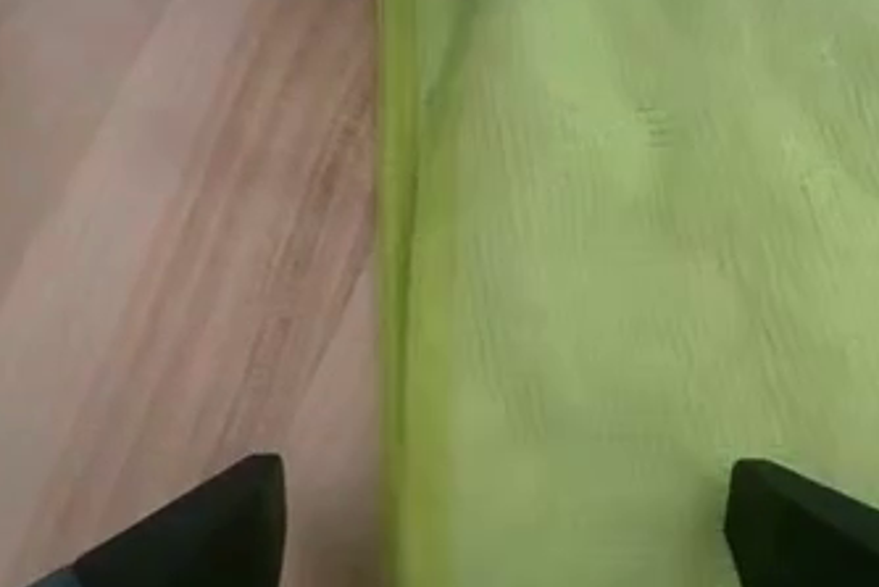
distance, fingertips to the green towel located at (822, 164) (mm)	75
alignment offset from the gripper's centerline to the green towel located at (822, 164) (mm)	51 right and 39 up
